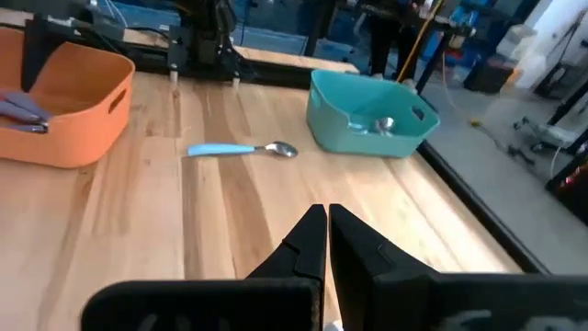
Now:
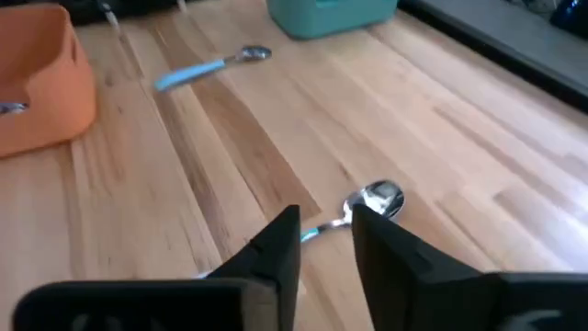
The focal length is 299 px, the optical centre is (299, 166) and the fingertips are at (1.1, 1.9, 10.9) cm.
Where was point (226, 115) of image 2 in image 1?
[238, 197]
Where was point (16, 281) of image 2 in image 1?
out of view
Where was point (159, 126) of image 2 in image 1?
[176, 188]
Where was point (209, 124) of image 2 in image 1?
[221, 200]
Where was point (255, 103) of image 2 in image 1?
[268, 197]
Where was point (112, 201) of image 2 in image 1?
[107, 249]
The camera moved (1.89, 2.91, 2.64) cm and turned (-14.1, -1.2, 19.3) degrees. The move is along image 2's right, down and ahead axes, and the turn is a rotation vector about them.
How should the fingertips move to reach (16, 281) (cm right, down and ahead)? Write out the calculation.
Same point in image 1: out of view, so can't triangulate
Depth ≈ 21.2 cm
Right of the camera ≈ -20.3 cm
Down from the camera ≈ 8.2 cm
Offset = (right, down, depth) - fingertips = (-20.3, 8.2, 21.2) - (1.1, 1.9, 10.9) = (-21.4, 6.3, 10.3) cm
Between the fingers? no
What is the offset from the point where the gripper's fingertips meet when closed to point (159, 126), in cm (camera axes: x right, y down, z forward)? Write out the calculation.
Same point in image 1: (176, 188)
Lens distortion: small
With the camera's turn undone = (176, 188) rotated by (14.1, 1.2, -19.3) degrees = (185, 154)
Shift in y = 154 - 126 = 28 px
Pixels from centre = 154 - 166 = -12 px
Depth = (focal length * move down - pixels from centre * move ahead) / shift = (299 * 2.91 - (-12) * 2.64) / 28 = (870.09 - (-31.68)) / 28 = 901.77 / 28 = 32.2 cm
Right of the camera ≈ -15.2 cm
Down from the camera ≈ -4.4 cm
Offset = (right, down, depth) - fingertips = (-15.2, -4.4, 32.2) - (1.1, 1.9, 10.9) = (-16.3, -6.3, 21.3) cm
Between the fingers? no
